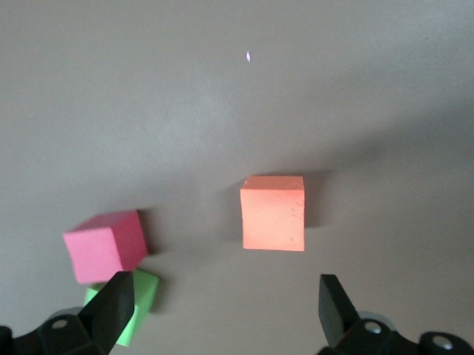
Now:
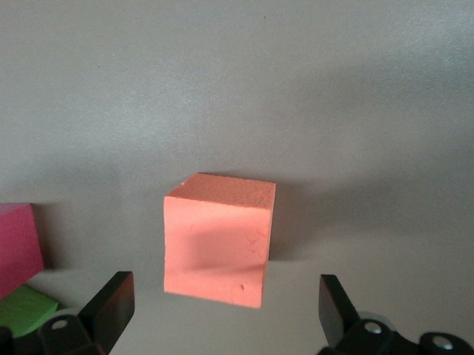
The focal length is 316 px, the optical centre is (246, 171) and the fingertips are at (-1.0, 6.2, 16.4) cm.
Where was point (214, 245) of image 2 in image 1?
[272, 215]
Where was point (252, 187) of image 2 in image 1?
[288, 179]
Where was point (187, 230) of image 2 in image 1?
[255, 208]
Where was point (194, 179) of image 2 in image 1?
[251, 179]
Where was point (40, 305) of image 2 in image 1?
[147, 280]
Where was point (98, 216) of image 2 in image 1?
[184, 213]
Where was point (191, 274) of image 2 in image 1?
[259, 235]
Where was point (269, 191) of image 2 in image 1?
[300, 181]
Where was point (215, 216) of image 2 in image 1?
[271, 197]
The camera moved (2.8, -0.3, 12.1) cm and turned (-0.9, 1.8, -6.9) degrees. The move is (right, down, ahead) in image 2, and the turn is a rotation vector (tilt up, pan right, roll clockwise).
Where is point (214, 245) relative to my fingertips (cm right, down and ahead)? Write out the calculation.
Same point in image 1: (272, 215)
Lens distortion: small
Without the rotation = (272, 215) rotated by (0.9, -1.8, 6.9) degrees = (257, 212)
Parallax in x = 257 - 214 = 43 px
Pixels from centre = 257 - 246 = 11 px
Depth = (focal length * move right - pixels from centre * move ahead) / parallax = (316 * 2.8 - 11 * 12.1) / 43 = (884.8 - 133.1) / 43 = 751.7 / 43 = 17.5 cm
Right of the camera = (x - centre x) * depth / focal length = (214 - 246) * 17.5 / 316 = -1.8 cm
Down from the camera = (y - centre y) * depth / focal length = (245 - 171) * 17.5 / 316 = 4.1 cm
From the fingertips = (right, down, depth) - fingertips = (-1.8, 4.1, 17.5) - (-1.0, 6.2, 16.4) = (-0.8, -2.1, 1.1) cm
Would the fingertips close on that exact spot? no
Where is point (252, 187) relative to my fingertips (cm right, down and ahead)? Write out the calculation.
Same point in image 1: (288, 179)
Lens distortion: small
Without the rotation = (288, 179) rotated by (0.9, -1.8, 6.9) degrees = (277, 178)
Parallax in x = 277 - 252 = 25 px
Pixels from centre = 277 - 246 = 31 px
Depth = (focal length * move right - pixels from centre * move ahead) / parallax = (316 * 2.8 - 31 * 12.1) / 25 = (884.8 - 375.1) / 25 = 509.7 / 25 = 20.4 cm
Right of the camera = (x - centre x) * depth / focal length = (252 - 246) * 20.4 / 316 = 0.4 cm
Down from the camera = (y - centre y) * depth / focal length = (187 - 171) * 20.4 / 316 = 1.0 cm
From the fingertips = (right, down, depth) - fingertips = (0.4, 1.0, 20.4) - (-1.0, 6.2, 16.4) = (1.4, -5.2, 4.0) cm
Would the fingertips close on that exact spot? no
